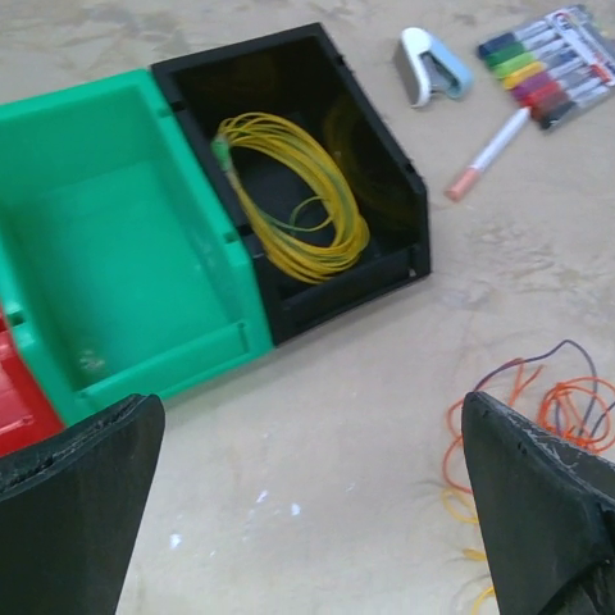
Please report the distance between the lens and the black bin seen at column 279, row 73. Report lengths in m. Return JSON.
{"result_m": 0.380}

Which direction and how far sideways to align the fingertips with the black bin seen at column 279, row 73 in m? Return JSON. Positive means right.
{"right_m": -0.033}

How much reach is still needed along the approach axis to get level with the pen in m? Return JSON.
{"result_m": 0.349}

gripper has to go left to reach the green bin seen at column 109, row 244? Return JSON.
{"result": true}

